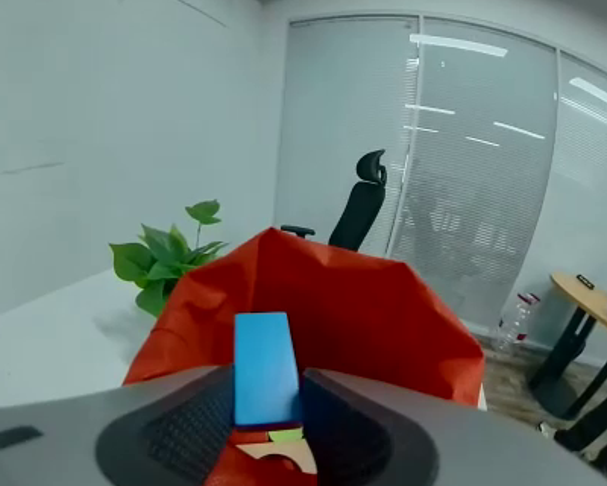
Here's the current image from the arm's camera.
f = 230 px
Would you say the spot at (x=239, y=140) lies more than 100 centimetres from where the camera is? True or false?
true

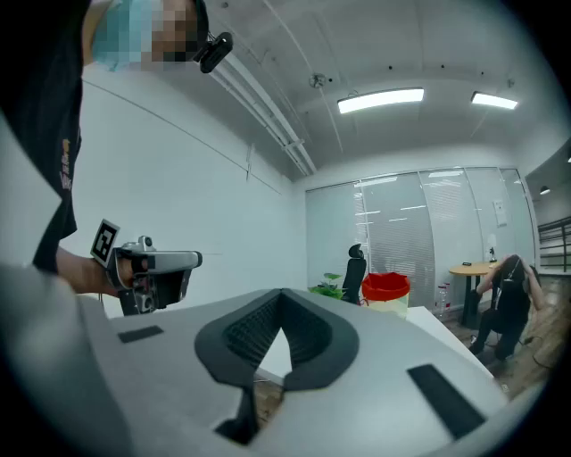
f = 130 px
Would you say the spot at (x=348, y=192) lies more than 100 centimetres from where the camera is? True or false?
true

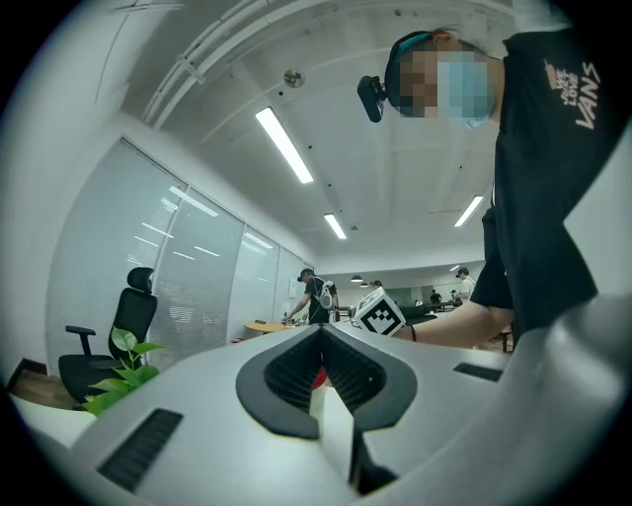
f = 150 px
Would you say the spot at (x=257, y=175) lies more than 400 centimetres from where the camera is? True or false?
false

